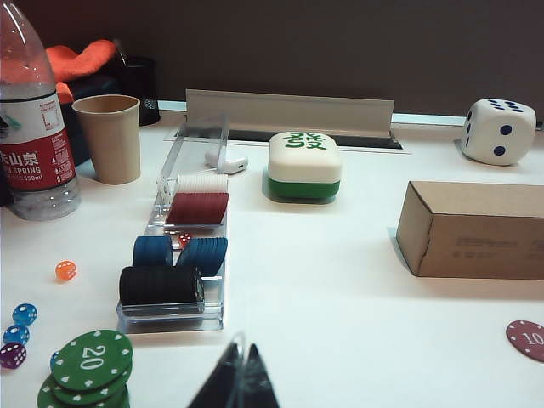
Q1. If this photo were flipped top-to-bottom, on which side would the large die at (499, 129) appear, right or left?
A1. right

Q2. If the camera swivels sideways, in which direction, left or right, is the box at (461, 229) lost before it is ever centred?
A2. left

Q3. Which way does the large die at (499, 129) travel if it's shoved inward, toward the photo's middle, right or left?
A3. left

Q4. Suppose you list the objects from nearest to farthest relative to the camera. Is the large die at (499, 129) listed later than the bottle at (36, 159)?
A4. yes

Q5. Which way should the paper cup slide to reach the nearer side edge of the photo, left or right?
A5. left

